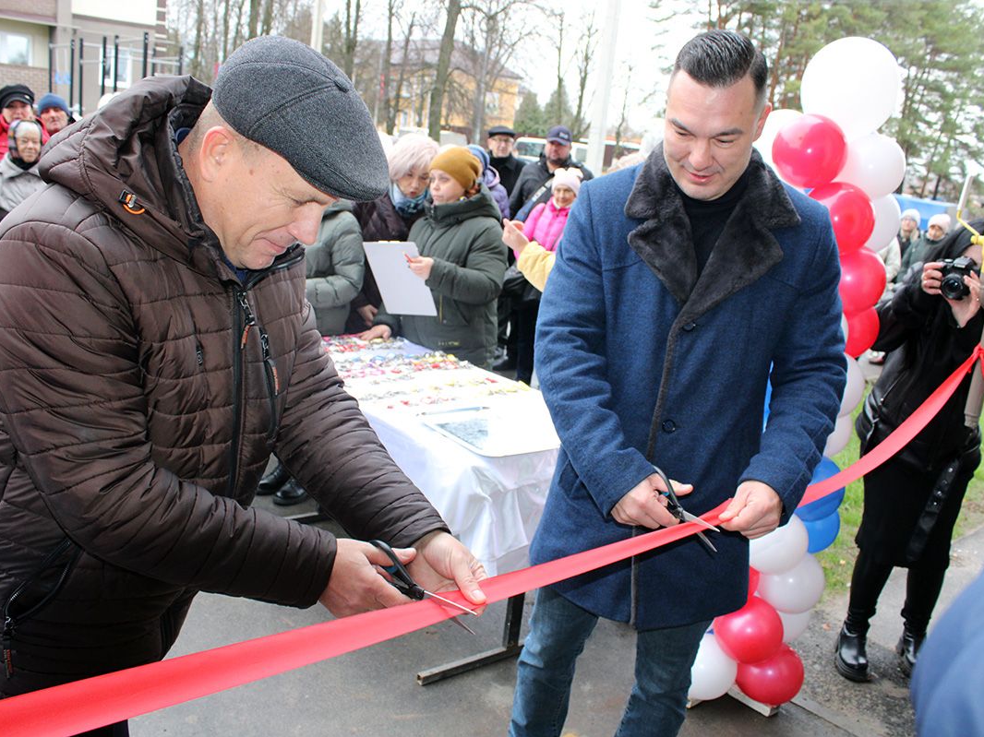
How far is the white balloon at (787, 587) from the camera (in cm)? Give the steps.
Edge pixels: (762, 597), (822, 567)
Real size ≈ 24.4 cm
Apparent size = √((822 - 762)² + (597 - 567)²) = 67 px
Focal length ≈ 810 px
Depth = focal length × real size / apparent size = 810 × 24.4 / 67 = 295.0 cm
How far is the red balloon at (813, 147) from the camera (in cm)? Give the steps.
Edge pixels: (771, 151), (846, 151)
Real size ≈ 26.0 cm
Apparent size = 846 - 771 = 75 px
Depth = focal length × real size / apparent size = 810 × 26.0 / 75 = 280.8 cm
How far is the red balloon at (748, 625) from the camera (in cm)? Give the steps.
Edge pixels: (723, 650), (779, 614)
Real size ≈ 23.3 cm
Apparent size = √((779 - 723)² + (650 - 614)²) = 67 px
Depth = focal length × real size / apparent size = 810 × 23.3 / 67 = 281.7 cm
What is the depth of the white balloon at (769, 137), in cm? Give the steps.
Edge pixels: (795, 109), (766, 162)
Real size ≈ 22.7 cm
Apparent size = √((795 - 766)² + (162 - 109)²) = 60 px
Depth = focal length × real size / apparent size = 810 × 22.7 / 60 = 306.4 cm
